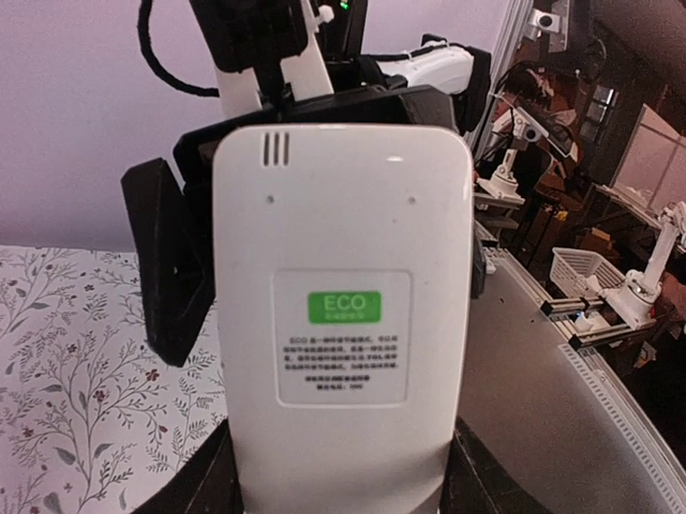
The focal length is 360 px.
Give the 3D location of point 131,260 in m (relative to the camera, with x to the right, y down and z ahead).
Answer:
(-0.365, 0.016, 0.570)

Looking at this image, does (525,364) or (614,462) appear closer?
(614,462)

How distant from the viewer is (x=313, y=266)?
0.074 meters

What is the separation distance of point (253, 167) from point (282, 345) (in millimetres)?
38

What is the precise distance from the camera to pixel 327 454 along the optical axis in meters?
0.077

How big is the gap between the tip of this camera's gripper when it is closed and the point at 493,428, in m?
0.464

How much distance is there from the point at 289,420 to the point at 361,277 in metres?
0.037

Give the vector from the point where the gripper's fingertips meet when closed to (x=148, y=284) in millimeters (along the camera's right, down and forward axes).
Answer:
(-58, -43, 7)

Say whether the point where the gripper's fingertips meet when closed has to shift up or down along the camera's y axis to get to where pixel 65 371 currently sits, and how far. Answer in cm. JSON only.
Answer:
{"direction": "down", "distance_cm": 10.1}

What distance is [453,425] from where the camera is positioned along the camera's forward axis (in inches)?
3.37

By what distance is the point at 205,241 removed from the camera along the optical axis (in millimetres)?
159

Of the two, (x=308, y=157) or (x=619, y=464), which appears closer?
(x=308, y=157)

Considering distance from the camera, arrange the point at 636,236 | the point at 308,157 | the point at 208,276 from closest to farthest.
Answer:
the point at 308,157, the point at 208,276, the point at 636,236

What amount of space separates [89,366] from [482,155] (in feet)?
2.615

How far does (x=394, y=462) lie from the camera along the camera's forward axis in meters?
0.078

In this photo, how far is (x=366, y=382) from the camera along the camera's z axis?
0.250 ft

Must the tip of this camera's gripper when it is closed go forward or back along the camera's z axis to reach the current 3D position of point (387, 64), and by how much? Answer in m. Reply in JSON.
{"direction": "forward", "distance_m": 0.205}

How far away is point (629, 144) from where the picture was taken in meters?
2.551

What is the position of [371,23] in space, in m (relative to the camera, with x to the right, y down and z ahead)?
(0.053, -0.389, 0.539)

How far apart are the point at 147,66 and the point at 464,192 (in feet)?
1.944

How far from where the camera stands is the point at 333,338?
7.5cm

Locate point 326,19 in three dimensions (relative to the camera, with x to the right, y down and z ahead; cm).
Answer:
(-0.8, -13.2, 18.0)

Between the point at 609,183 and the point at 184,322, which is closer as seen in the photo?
the point at 184,322

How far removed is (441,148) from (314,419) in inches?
2.58

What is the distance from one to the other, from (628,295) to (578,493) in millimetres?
625

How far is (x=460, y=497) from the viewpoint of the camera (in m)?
0.071

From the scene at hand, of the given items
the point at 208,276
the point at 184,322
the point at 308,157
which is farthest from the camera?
the point at 208,276
